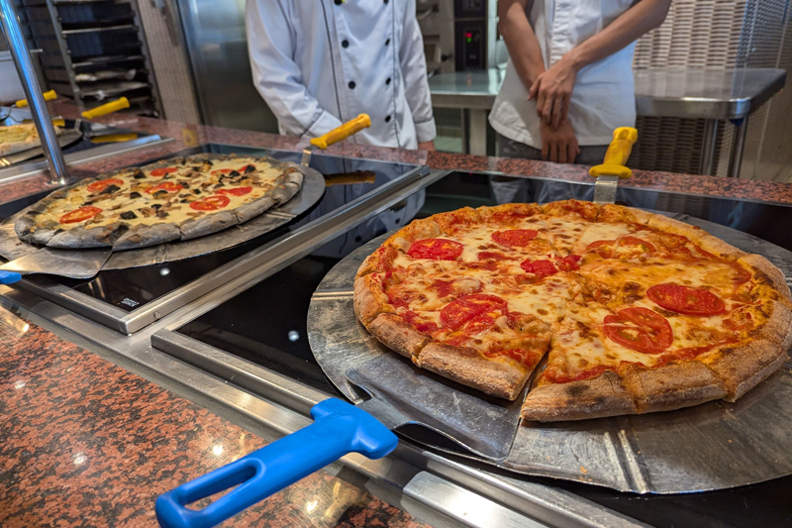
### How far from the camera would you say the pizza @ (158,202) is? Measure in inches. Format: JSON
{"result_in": 37.6}

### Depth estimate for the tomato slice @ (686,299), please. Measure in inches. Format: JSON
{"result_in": 24.6}

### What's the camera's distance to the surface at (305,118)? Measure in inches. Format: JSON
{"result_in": 53.3}

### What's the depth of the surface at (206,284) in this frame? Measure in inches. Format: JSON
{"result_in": 27.9}

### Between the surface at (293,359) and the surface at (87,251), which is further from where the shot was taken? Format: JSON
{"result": "surface at (87,251)"}

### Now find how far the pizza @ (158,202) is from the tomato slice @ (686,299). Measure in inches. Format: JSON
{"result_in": 27.3}

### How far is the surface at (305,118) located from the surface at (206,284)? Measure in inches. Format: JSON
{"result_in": 28.1}

